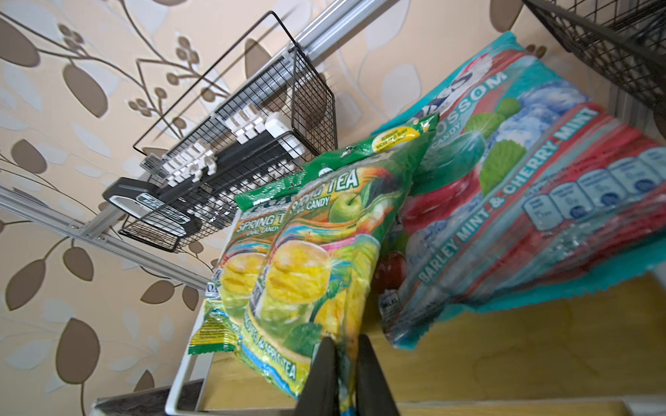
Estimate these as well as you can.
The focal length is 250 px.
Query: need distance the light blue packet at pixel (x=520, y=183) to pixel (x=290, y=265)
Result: approx. 10.4 centimeters
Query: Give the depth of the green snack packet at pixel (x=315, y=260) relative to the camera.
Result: approx. 11.6 centimeters
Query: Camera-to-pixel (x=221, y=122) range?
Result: approx. 42.1 centimeters
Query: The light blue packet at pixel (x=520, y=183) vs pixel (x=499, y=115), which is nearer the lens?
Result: the light blue packet at pixel (x=520, y=183)
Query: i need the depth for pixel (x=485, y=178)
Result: approx. 10.8 centimeters
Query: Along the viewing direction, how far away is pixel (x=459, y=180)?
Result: approx. 12.1 centimeters
